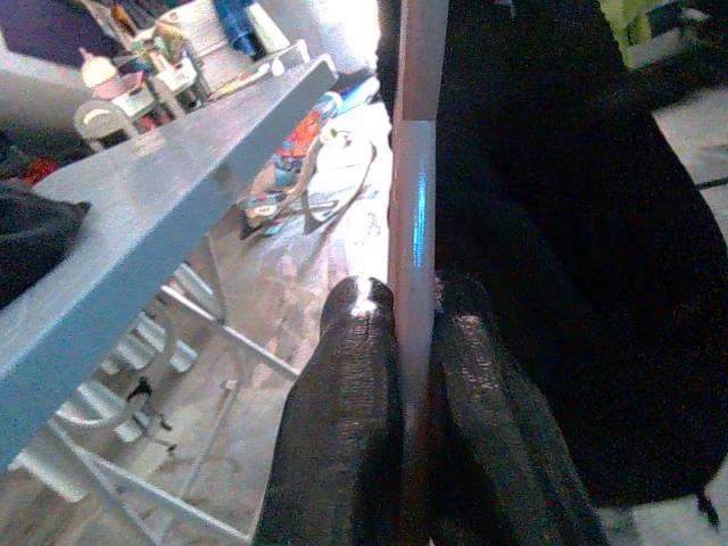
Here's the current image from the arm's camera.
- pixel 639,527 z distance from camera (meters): 0.696
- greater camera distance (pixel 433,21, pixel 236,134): pixel 236,134
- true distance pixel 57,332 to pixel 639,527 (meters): 0.806
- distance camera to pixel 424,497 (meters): 0.066
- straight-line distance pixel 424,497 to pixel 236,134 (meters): 0.557
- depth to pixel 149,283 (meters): 0.389
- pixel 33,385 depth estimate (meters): 0.301
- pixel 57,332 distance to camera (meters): 0.320
